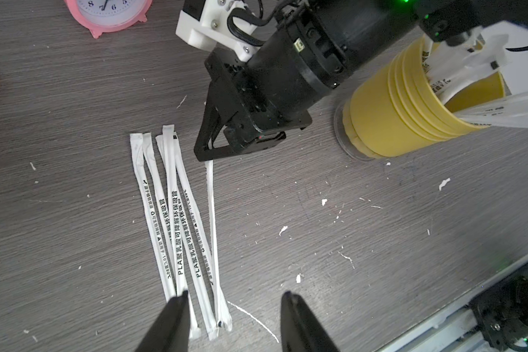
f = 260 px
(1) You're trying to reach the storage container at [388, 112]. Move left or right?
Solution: right
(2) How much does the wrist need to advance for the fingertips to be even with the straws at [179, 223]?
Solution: approximately 7.2 inches
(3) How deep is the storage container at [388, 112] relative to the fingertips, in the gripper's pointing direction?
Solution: approximately 9.2 inches
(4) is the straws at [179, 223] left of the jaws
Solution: yes
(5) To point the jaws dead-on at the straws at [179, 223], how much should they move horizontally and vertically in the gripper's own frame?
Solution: 2.5 inches to the left, 4.3 inches down
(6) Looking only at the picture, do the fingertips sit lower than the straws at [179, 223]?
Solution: yes
